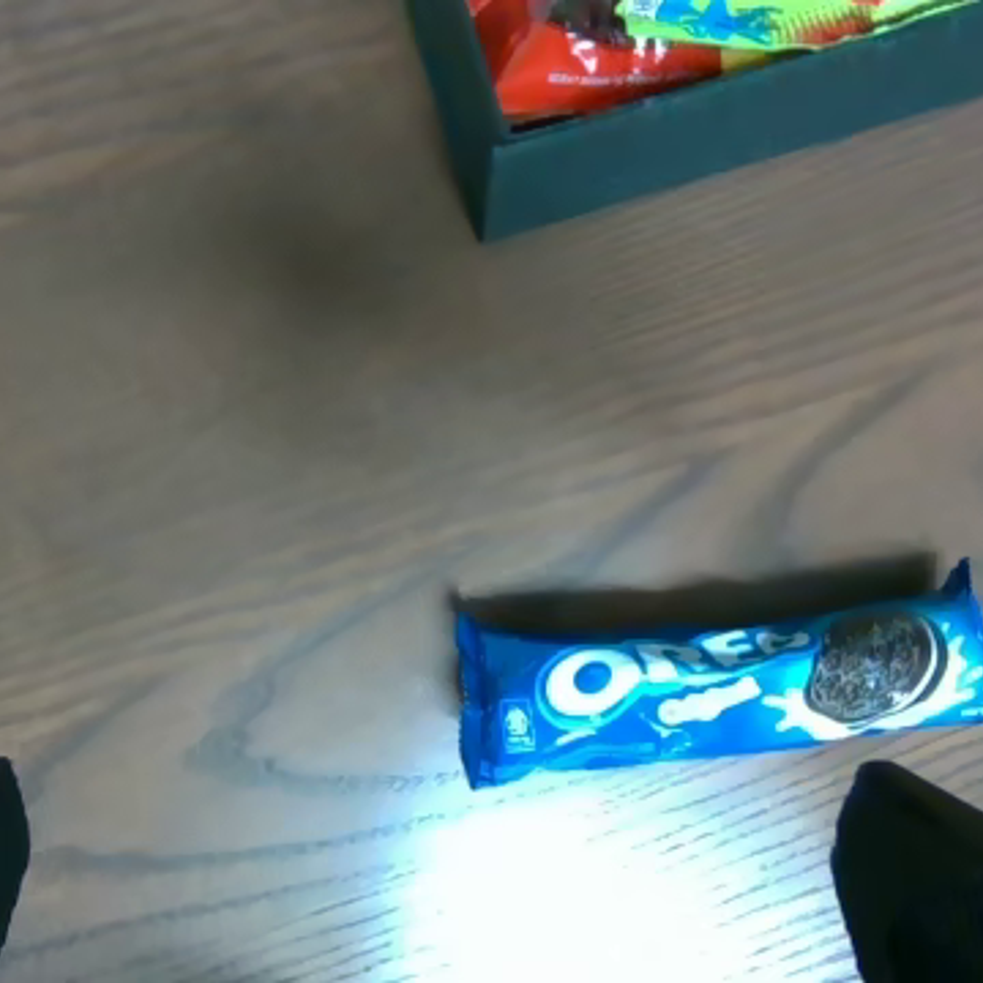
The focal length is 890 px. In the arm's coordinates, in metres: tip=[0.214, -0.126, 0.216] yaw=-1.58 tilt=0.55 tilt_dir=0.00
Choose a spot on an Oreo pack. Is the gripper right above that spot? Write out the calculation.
Oreo pack: pixel (741, 678)
Spot straight below the gripper: (420, 646)
Gap right in the picture: about 0.100 m
Gap up in the picture: about -0.005 m
Picture right, in the arm's axes = (cos(yaw), sin(yaw)) = (cos(-1.58), sin(-1.58)) = (-0.009, -1.000)
Picture up, in the arm's axes = (-sin(yaw), cos(yaw)) = (1.000, -0.009)
Move = gap right * picture right + gap up * picture up = 0.100 * (-0.009, -1.000) + (-0.005) * (1.000, -0.009) = (-0.006, -0.100) m
New position = tip + move = (0.214, -0.126) + (-0.006, -0.100) = (0.208, -0.226) m
Distance to move = sqrt((-0.006)^2 + (-0.100)^2) = 0.100 m
Lined up (within 0.02 m)? 0.100 >= 0.02, so no
